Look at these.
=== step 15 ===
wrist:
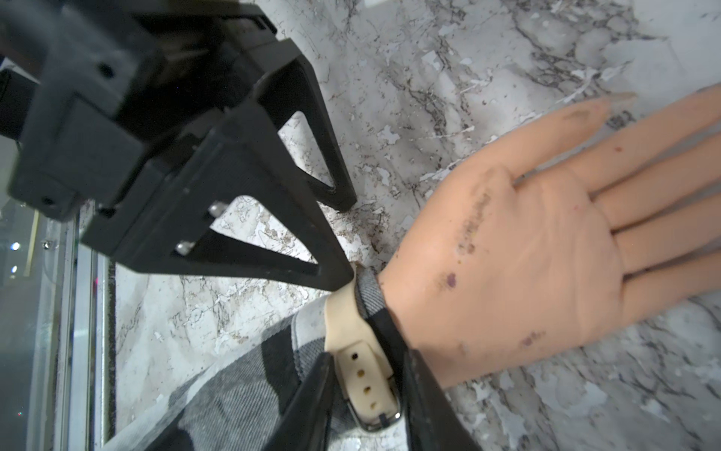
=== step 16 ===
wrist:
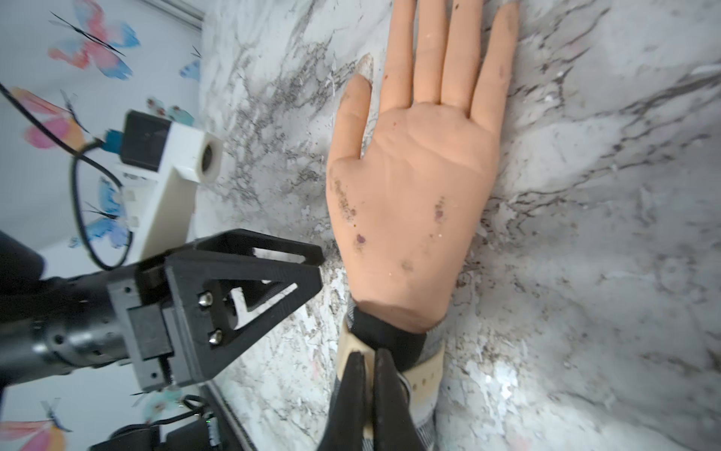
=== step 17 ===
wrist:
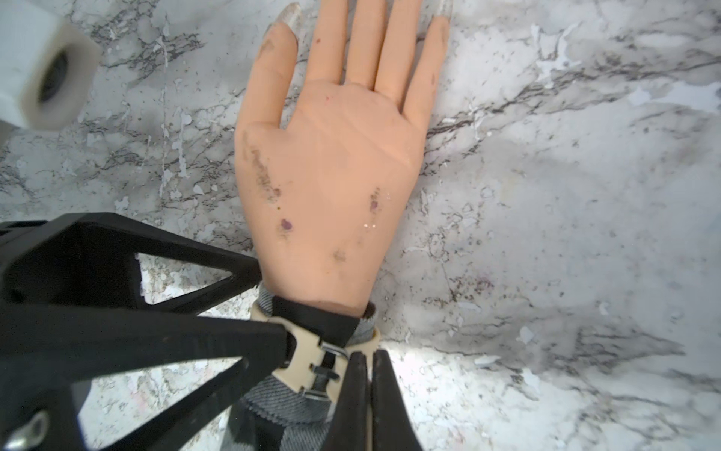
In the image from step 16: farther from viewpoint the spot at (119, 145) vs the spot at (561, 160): the spot at (119, 145)
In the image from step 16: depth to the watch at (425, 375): 11 cm
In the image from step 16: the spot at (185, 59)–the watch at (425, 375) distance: 82 cm
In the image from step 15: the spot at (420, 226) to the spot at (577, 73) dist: 13 cm
